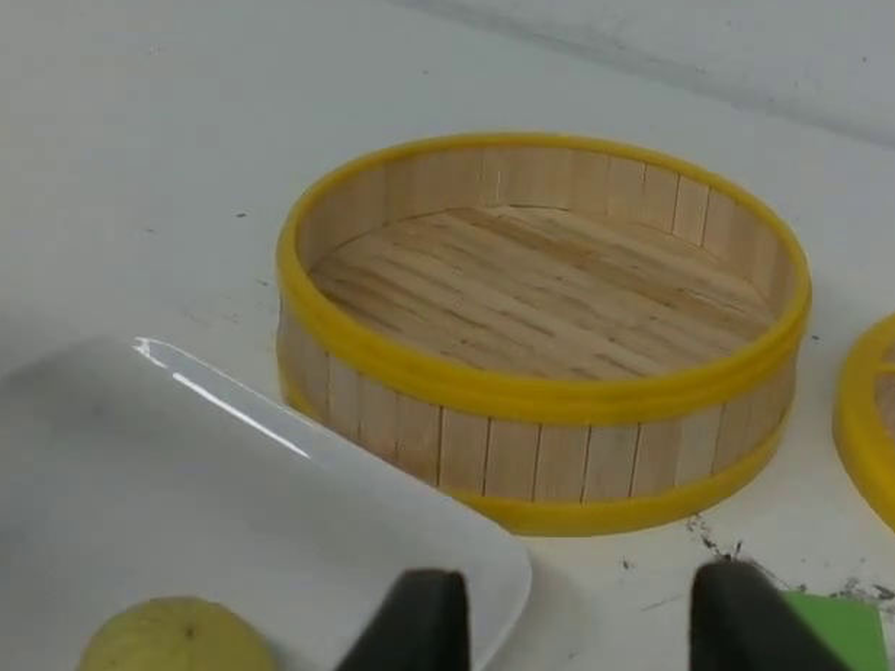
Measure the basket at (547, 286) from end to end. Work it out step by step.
Physical span ≈ 20.6 cm
Endpoints: (278, 334), (802, 334)
Apparent span = 802 - 278 = 524 px
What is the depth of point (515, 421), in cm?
46.2
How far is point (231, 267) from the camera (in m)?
0.65
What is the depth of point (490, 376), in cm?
45.8
